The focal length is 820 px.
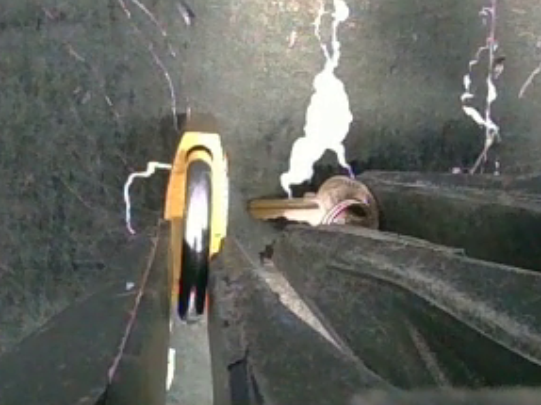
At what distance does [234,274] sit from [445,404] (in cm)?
8.6

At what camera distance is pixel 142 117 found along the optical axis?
0.186 m

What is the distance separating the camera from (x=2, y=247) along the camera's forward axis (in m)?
0.189

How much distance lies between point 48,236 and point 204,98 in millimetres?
49

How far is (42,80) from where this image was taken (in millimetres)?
181

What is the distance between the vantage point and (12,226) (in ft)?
0.617

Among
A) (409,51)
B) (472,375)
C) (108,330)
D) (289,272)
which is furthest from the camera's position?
(409,51)

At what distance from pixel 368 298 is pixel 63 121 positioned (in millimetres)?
82

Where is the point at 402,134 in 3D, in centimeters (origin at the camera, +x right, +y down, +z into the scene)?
(3.0, -1.6, 19.4)

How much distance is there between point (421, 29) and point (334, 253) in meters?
0.064

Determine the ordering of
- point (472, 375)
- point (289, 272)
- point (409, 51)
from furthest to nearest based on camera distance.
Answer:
1. point (409, 51)
2. point (289, 272)
3. point (472, 375)

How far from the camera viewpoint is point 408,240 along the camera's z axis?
0.481 feet

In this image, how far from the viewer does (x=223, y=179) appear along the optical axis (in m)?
0.168

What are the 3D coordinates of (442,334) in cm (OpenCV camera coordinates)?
(2.6, 2.0, 13.0)

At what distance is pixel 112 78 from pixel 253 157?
3.8 centimetres

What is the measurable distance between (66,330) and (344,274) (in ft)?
0.222

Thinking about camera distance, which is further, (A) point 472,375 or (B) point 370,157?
(B) point 370,157

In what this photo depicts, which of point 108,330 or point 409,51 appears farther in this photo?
point 409,51

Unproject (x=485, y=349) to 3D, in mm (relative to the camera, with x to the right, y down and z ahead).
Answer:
(30, 21, 120)

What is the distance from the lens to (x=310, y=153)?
19.2 cm

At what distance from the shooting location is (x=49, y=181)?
0.187 metres

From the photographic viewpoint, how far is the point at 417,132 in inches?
7.66
